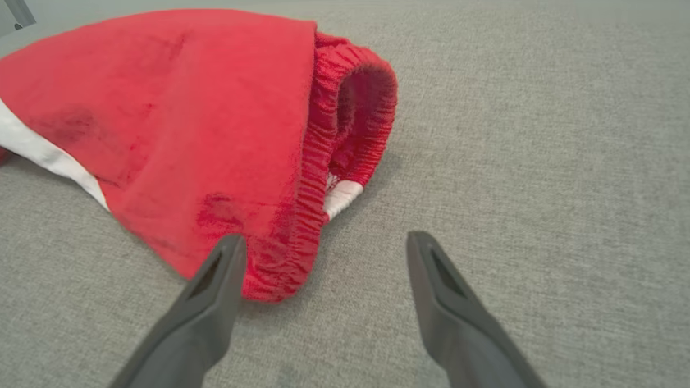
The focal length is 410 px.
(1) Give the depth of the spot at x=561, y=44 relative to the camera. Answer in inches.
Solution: Approximately 10.7 in.
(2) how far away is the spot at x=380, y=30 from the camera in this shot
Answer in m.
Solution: Approximately 0.315 m.
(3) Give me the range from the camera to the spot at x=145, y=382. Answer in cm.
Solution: Approximately 6.3 cm.
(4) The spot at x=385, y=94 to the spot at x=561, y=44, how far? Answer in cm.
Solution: Approximately 16.5 cm.
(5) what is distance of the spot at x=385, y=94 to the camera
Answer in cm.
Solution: Approximately 17.6 cm.
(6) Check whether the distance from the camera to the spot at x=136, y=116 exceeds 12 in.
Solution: No.
